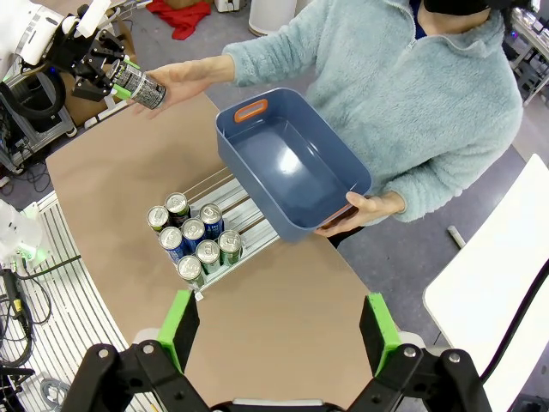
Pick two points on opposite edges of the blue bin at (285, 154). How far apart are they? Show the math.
True size: about 29.6 cm
Edge pixels: (246, 100), (334, 217)
Apparent size = sqrt((334 - 246)^2 + (217 - 100)^2) = 146 px
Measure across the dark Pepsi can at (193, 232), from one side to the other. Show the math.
True size: about 5.9 cm
Edge pixels: (190, 219), (197, 245)
Apparent size = sqrt((197 - 190)^2 + (245 - 219)^2) = 27 px
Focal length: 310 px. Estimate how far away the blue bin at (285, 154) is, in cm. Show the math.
Distance from the camera = focal length * true size / apparent size = 310 * 29.6 / 146 = 62.8 cm
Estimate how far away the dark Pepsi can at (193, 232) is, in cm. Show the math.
Distance from the camera = focal length * true size / apparent size = 310 * 5.9 / 27 = 67.7 cm
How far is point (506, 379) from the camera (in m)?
0.726
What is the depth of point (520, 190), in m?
1.030
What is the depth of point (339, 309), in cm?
76.6
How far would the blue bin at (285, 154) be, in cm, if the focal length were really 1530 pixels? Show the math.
Distance from the camera = focal length * true size / apparent size = 1530 * 29.6 / 146 = 310.2 cm
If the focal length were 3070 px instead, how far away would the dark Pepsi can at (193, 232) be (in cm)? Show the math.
Distance from the camera = focal length * true size / apparent size = 3070 * 5.9 / 27 = 670.9 cm
